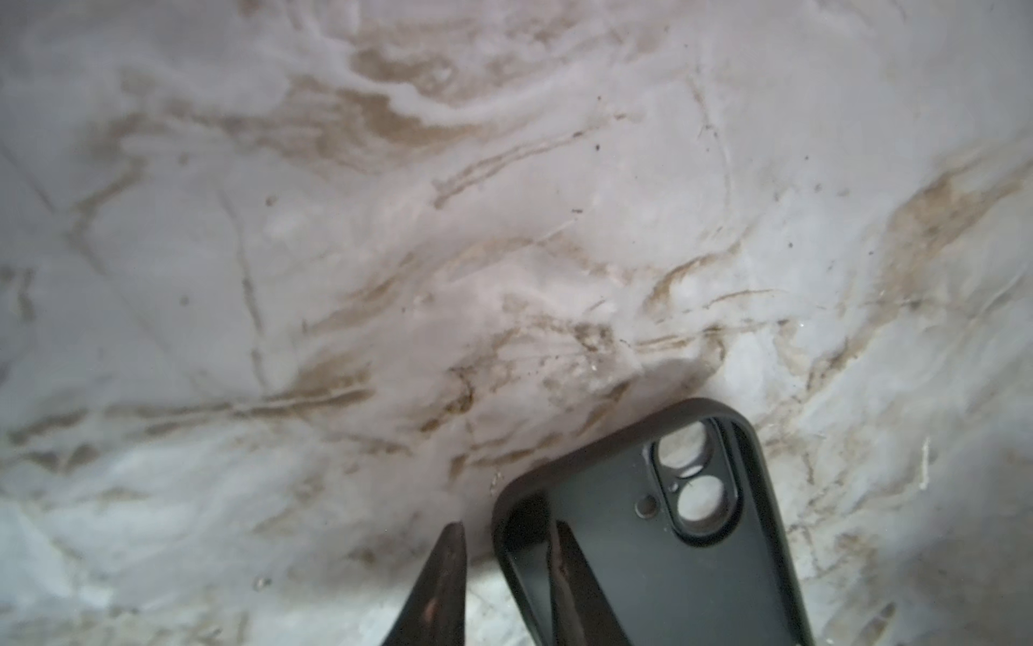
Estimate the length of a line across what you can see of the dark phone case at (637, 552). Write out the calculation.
Physical span ≈ 8.2 cm
Edge pixels: (509, 587), (778, 515)
Span in the image = √((778 - 509)² + (587 - 515)²) = 278 px
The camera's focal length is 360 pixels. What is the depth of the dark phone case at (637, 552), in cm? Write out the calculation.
Depth = focal length × physical span / span in the image = 360 × 8.2 / 278 = 10.6 cm
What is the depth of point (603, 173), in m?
0.095
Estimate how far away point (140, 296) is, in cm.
8.3
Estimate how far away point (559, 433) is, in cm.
10.1
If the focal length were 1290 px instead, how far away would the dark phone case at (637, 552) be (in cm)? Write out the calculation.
Depth = focal length × physical span / span in the image = 1290 × 8.2 / 278 = 38.1 cm
